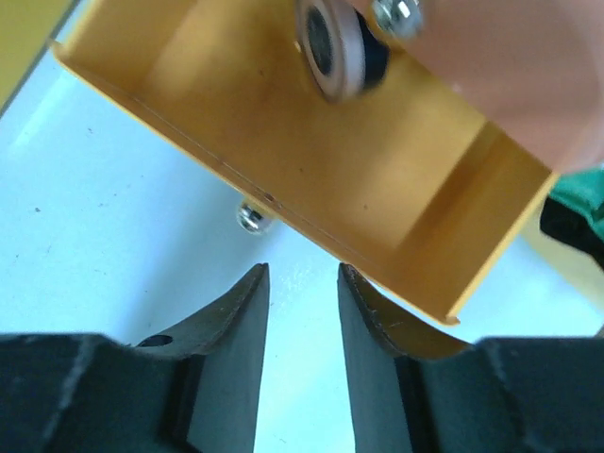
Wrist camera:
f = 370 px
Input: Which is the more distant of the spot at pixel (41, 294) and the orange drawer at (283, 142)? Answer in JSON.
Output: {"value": "spot at pixel (41, 294)"}
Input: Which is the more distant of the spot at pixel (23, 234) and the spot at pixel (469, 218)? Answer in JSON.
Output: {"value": "spot at pixel (23, 234)"}
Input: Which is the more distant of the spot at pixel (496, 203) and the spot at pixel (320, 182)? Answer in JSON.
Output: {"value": "spot at pixel (320, 182)"}
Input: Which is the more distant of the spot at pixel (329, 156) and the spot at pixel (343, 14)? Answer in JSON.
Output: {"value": "spot at pixel (329, 156)"}
